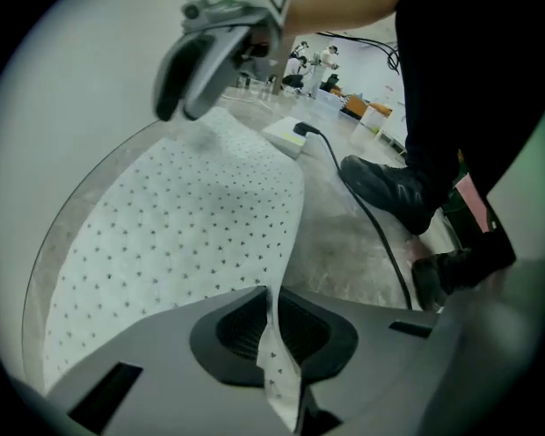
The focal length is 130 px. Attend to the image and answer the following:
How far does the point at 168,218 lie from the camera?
5.06 inches

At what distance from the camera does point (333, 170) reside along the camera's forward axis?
0.296 meters

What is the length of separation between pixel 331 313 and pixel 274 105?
2.856 ft

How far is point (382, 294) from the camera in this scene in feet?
0.477

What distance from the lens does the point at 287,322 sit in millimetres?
84

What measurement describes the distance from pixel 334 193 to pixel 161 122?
496mm

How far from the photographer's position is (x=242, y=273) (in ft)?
0.399

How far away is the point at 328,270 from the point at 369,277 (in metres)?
0.075

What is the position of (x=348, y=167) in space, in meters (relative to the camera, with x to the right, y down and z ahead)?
(0.171, -0.114, 0.267)

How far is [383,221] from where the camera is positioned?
0.245 meters

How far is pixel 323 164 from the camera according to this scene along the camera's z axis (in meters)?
0.298

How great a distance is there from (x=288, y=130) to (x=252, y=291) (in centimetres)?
34.4

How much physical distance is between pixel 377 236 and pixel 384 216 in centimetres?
8.9

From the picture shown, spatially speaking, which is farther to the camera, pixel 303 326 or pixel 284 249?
pixel 284 249

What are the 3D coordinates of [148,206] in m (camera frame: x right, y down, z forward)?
(-0.151, -0.015, 0.127)

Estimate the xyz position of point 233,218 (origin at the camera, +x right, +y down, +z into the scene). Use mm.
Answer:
(-44, 0, 146)

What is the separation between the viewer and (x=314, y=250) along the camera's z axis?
15.6 centimetres

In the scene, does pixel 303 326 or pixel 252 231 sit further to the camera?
pixel 252 231

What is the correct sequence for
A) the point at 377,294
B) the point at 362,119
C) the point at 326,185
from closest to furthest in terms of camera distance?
the point at 377,294
the point at 326,185
the point at 362,119

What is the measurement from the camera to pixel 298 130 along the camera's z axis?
290 millimetres

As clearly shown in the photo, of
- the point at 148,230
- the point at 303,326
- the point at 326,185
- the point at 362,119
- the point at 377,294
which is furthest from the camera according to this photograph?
the point at 362,119

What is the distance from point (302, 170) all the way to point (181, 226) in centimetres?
22.7

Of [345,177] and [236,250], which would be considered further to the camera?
[345,177]
